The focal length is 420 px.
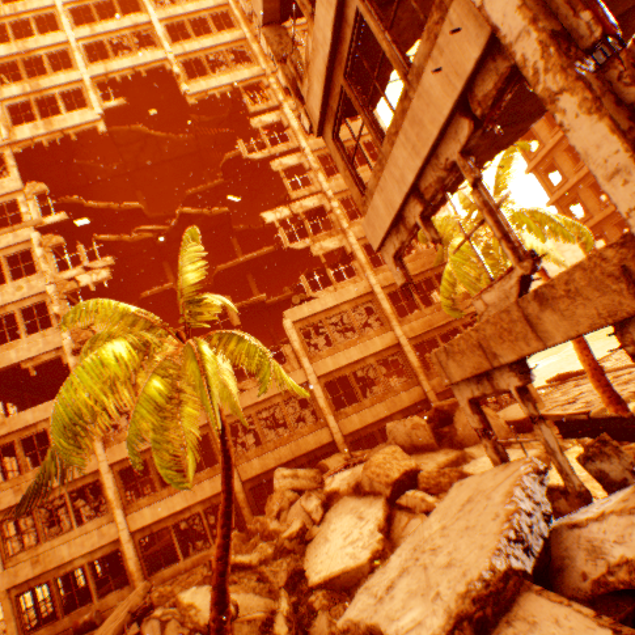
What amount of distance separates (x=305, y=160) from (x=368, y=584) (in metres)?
22.3

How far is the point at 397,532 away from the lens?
11422mm

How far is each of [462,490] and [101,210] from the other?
25802 mm

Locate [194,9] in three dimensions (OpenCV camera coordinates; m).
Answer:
(-7.77, -19.24, 26.52)

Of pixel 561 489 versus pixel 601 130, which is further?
pixel 561 489

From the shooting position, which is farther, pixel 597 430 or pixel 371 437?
pixel 371 437

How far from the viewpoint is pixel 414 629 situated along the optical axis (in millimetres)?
4308

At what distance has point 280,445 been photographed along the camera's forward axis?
19.1 m

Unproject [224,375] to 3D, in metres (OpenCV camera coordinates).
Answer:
(-2.35, 1.46, 10.38)

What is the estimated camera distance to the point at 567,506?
6.04 m

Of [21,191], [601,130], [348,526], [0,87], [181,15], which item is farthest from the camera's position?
[181,15]

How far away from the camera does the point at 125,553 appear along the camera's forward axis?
55.4 ft

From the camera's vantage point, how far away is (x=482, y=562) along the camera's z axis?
4.45 m

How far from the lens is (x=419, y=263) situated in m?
22.7

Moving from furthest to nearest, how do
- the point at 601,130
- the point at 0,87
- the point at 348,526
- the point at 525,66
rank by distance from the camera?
the point at 0,87
the point at 348,526
the point at 525,66
the point at 601,130

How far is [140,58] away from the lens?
24.9m

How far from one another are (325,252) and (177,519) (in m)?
14.6

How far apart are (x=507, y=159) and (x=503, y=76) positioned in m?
15.4

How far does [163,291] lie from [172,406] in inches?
700

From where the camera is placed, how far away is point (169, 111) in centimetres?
2897

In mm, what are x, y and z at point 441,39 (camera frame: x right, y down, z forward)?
(1400, -3144, 4904)

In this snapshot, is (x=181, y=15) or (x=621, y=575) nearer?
(x=621, y=575)

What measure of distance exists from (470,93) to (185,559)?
1925 centimetres
